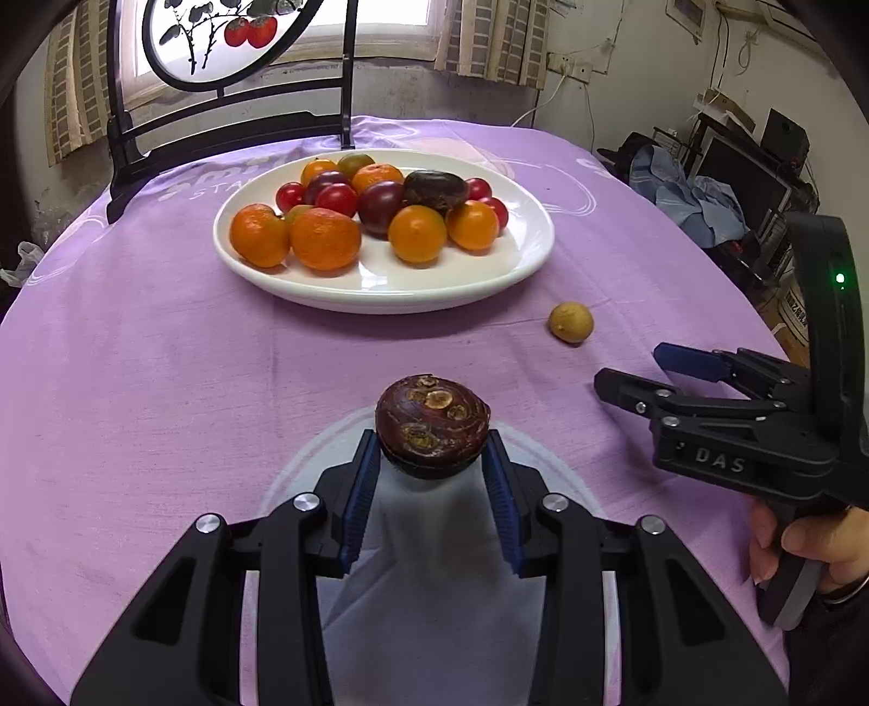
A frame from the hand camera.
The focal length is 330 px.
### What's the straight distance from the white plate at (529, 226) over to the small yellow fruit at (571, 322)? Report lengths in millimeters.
102 millimeters

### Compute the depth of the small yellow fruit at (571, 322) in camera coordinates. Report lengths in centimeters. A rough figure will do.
18 centimeters

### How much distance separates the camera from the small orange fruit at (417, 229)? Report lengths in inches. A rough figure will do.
8 inches

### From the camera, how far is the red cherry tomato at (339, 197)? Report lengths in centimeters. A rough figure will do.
20 centimeters

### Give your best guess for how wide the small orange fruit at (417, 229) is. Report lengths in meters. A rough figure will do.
0.04 meters

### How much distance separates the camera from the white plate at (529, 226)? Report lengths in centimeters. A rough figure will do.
24 centimeters

